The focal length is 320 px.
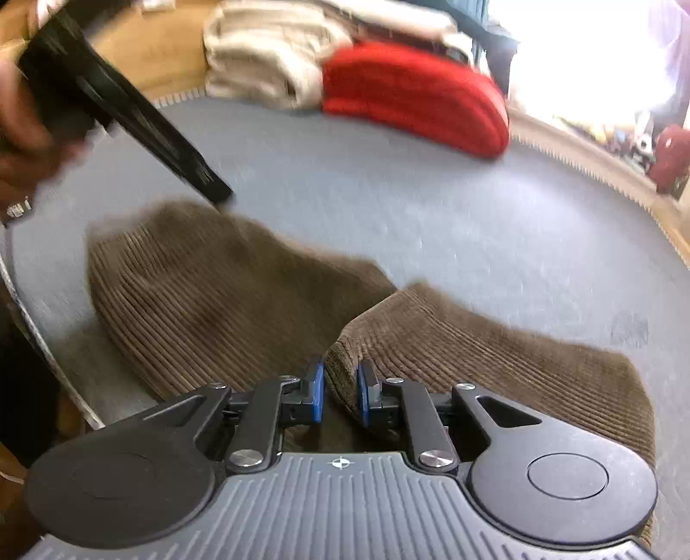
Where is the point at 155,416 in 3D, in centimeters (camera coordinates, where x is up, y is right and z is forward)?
(-3.2, -5.2, 7.1)

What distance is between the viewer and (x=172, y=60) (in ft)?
2.588

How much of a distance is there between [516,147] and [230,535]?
129.5 centimetres

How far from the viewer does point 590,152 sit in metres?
1.013

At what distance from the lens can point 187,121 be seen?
76.3 cm

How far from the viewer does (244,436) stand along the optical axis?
0.067 meters

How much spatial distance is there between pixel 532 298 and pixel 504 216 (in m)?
0.228

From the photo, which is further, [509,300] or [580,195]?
[580,195]

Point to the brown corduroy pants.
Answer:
(224, 297)

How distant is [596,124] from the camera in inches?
41.17

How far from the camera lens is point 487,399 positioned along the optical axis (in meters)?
0.086

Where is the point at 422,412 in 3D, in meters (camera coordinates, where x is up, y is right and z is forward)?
(-0.030, 0.019, 0.080)

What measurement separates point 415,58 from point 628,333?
810 millimetres

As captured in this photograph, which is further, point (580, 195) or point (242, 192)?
point (580, 195)

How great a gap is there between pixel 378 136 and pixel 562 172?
0.686 meters

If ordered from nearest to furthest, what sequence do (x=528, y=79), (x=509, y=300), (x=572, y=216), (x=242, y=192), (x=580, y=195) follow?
(x=509, y=300) < (x=242, y=192) < (x=572, y=216) < (x=580, y=195) < (x=528, y=79)

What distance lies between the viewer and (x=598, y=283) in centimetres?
42.9

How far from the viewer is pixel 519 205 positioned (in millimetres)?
590
